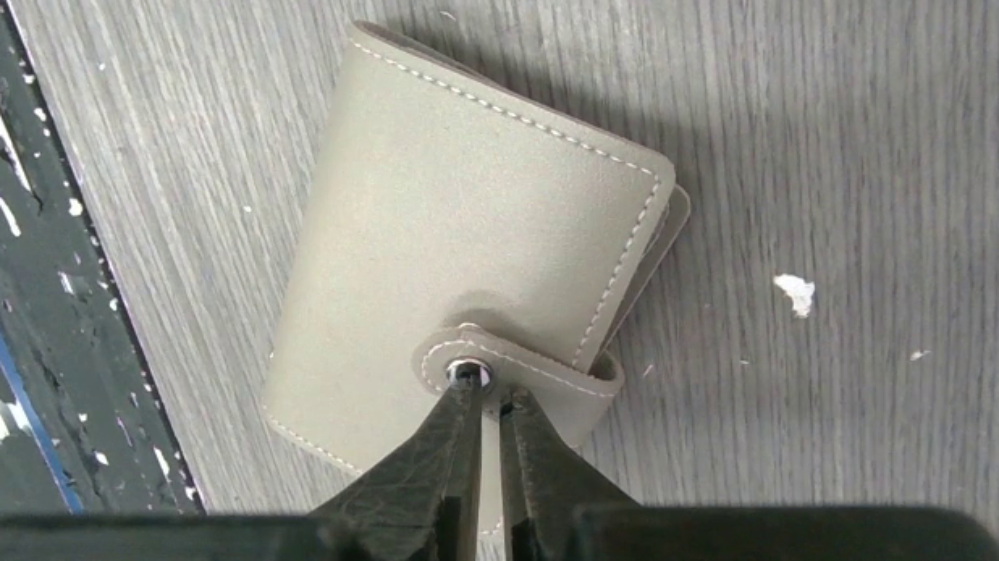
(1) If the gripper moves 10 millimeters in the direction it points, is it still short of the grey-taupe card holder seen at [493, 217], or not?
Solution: yes
